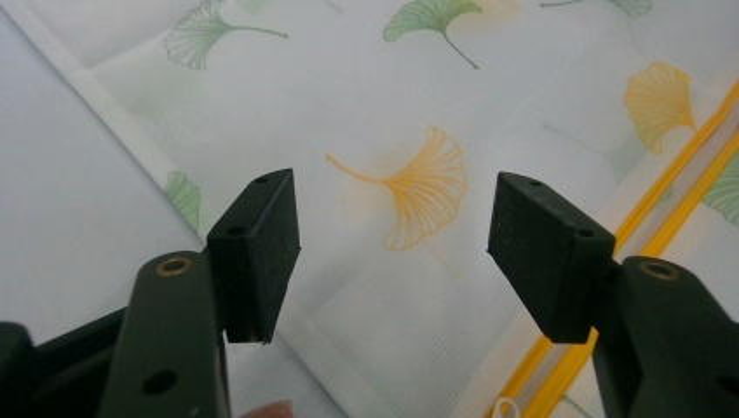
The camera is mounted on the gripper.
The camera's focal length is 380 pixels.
Of pixel (499,316) and the orange leaf @ (417,187), the one with the larger depth is the orange leaf @ (417,187).
Out of pixel (354,147) and pixel (548,394), the one further from the camera is pixel (354,147).
The camera depth at pixel (94,175) is 15.8 cm.
The camera is separated from pixel (311,180) by 15.8 cm.
